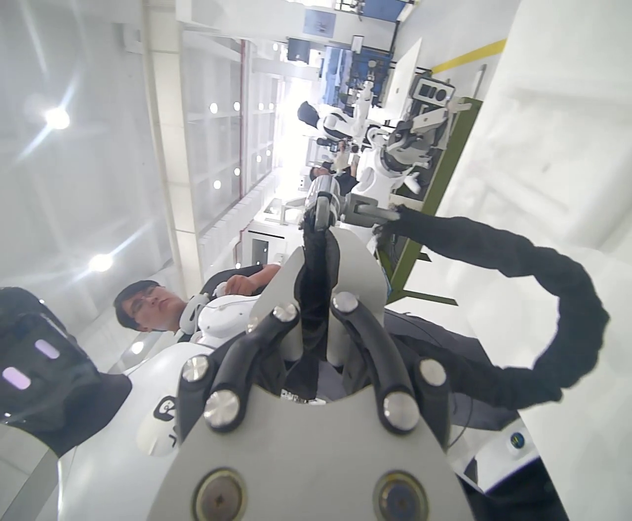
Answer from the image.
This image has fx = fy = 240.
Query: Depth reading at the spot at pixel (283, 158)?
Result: 21.7 ft or so.
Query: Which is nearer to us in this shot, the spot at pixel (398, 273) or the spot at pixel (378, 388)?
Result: The spot at pixel (378, 388) is closest.
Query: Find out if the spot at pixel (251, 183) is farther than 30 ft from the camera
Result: No
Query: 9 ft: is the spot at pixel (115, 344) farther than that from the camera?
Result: Yes
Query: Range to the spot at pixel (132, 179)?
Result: Estimated at 13.6 ft.
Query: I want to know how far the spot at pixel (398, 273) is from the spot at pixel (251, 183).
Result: ~21.9 ft
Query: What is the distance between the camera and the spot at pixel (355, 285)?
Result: That's 0.3 ft.
